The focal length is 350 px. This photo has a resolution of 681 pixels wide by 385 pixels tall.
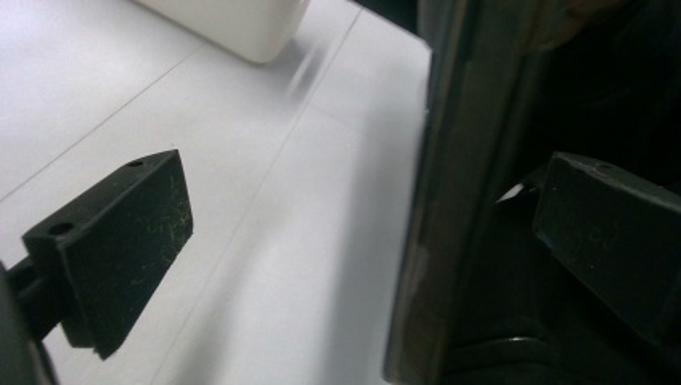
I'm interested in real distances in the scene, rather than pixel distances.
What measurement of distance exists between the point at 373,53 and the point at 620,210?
35.8cm

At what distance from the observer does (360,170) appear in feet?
0.85

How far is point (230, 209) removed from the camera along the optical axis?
192 millimetres

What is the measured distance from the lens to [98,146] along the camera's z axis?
183 mm

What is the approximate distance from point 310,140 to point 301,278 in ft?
0.36

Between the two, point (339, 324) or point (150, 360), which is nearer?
point (150, 360)

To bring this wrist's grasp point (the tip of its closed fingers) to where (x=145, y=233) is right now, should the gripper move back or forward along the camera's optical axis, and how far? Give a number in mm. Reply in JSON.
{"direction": "back", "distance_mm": 37}

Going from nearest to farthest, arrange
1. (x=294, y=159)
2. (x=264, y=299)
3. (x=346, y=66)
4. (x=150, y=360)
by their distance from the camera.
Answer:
(x=150, y=360)
(x=264, y=299)
(x=294, y=159)
(x=346, y=66)

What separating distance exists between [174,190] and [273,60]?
245 millimetres

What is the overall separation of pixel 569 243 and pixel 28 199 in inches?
8.08

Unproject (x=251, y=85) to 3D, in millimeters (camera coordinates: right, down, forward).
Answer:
(-68, -81, 264)

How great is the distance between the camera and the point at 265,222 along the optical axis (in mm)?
197

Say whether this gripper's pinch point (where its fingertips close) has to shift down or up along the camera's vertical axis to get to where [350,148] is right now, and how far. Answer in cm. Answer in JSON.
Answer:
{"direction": "up", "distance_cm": 3.0}

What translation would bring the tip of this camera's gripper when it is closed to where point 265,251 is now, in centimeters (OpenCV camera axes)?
(-4.5, 3.6, 7.8)

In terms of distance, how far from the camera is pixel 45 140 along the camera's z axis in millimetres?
173

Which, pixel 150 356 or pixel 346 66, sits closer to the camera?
pixel 150 356

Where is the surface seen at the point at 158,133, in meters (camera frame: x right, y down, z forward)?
(-0.106, -0.034, 0.202)

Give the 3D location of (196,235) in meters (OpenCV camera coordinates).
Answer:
(-0.072, 0.021, 0.175)

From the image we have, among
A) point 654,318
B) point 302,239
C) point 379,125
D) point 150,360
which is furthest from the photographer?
point 379,125

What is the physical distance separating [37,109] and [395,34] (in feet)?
1.29

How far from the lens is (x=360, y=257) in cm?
21.1

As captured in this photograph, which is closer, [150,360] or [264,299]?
[150,360]

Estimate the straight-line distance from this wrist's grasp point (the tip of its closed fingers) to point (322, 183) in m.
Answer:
0.13

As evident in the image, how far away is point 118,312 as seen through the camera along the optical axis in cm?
6.3

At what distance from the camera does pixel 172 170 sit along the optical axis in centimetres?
8.1

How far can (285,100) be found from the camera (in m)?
0.27

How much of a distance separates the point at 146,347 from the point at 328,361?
7.9cm
